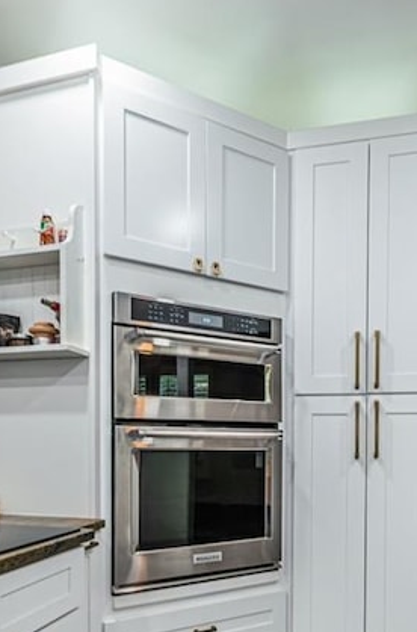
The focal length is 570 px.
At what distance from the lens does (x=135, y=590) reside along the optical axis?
1875mm

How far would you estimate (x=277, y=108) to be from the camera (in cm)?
321

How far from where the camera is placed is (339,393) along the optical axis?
2428 mm

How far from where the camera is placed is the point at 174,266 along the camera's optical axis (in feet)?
7.48

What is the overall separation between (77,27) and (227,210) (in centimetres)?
94

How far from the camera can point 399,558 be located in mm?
2192

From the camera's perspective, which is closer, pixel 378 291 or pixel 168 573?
pixel 168 573

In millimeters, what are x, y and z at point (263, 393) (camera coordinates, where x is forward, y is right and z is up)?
(2337, 227, -338)

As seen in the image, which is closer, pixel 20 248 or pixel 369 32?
pixel 20 248

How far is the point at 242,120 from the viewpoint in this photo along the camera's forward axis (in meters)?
2.62

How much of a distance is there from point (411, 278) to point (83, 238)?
132 cm

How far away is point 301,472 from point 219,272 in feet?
2.95

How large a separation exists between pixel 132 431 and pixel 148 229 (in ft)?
2.49

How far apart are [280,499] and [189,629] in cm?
66

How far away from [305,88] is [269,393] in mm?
1522

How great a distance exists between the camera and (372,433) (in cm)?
234

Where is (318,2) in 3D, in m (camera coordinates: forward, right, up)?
(2.54, 0.42, 1.11)

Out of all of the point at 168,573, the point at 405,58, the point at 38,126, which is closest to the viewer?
the point at 168,573

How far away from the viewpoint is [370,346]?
7.99 feet

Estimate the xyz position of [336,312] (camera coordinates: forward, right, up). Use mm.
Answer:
(2519, 546, -16)

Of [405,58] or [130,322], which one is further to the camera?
[405,58]

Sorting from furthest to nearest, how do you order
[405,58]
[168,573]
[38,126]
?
[405,58], [38,126], [168,573]

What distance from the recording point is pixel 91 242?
2.16 meters
